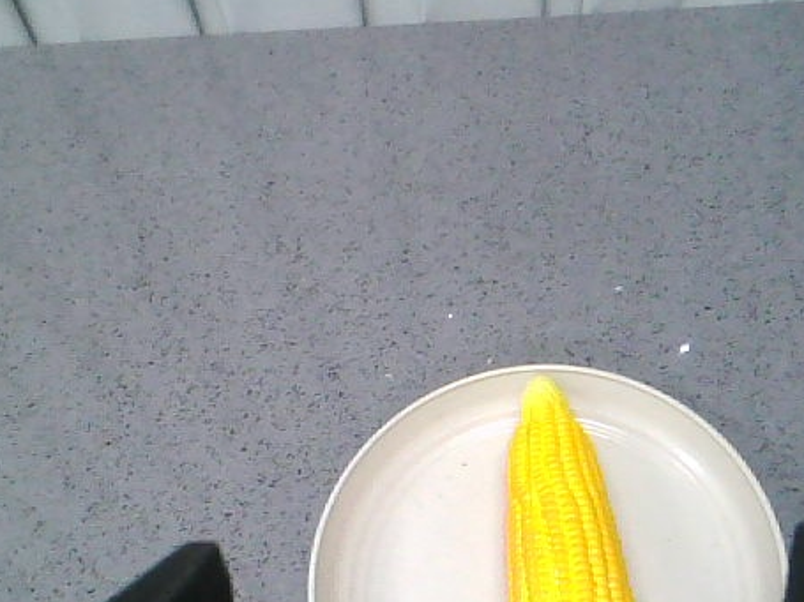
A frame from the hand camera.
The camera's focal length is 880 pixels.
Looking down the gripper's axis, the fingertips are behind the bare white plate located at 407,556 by 22.5 cm.
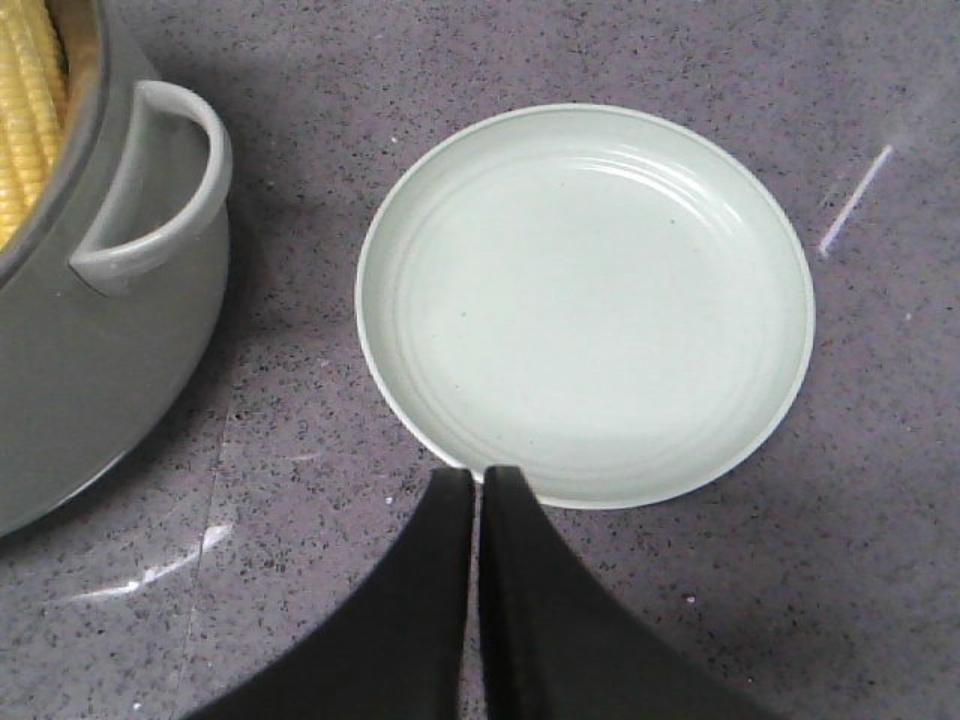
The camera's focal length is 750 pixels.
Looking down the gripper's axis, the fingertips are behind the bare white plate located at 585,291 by 22.5 cm.
